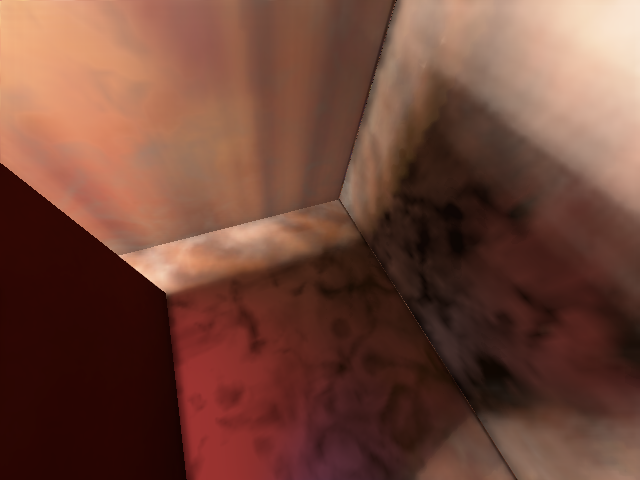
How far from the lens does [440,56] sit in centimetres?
11.0

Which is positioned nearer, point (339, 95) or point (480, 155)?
point (480, 155)

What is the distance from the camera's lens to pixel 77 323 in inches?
3.17

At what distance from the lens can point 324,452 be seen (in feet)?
0.435

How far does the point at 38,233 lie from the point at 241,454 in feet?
0.470

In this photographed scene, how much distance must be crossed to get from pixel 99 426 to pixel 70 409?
1.4cm

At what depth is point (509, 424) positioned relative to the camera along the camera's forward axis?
134mm

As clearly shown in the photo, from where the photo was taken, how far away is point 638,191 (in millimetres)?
69

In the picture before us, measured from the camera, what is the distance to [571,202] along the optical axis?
83 millimetres

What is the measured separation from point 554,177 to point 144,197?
0.216 meters

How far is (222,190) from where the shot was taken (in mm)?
172

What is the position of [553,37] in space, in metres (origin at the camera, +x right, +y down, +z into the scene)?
(0.078, -0.068, 0.076)

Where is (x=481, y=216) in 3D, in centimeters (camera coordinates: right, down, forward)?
(8.2, -1.2, 11.4)

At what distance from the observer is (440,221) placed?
138 millimetres

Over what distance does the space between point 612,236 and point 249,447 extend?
19.2cm

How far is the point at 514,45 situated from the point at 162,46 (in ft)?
0.467

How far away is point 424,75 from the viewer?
121 millimetres

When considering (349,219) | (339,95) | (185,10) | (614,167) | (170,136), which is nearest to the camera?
(614,167)

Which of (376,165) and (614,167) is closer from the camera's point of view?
(614,167)

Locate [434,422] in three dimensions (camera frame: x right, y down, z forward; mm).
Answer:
(75, 120, 148)

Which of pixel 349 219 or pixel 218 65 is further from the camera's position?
pixel 349 219

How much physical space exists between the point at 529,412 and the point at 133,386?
0.198m

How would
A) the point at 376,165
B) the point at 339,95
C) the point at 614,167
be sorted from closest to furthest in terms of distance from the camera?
the point at 614,167
the point at 339,95
the point at 376,165
